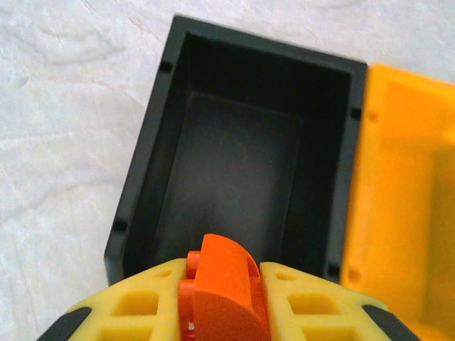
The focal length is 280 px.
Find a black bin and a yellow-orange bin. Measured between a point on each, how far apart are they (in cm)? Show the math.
Black bin: at (244, 155), depth ≈ 22.9 cm
Yellow-orange bin: at (399, 261), depth ≈ 22.4 cm
Gap across the image ≈ 15.2 cm
Depth gap = 22.9 − 22.4 = 0.5 cm
Total distance = √(gap across the image² + depth gap²) = √(15.2² + 0.5²) = 15.2 cm
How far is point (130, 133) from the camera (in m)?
0.23
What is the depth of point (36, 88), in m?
0.23
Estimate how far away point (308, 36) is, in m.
0.26
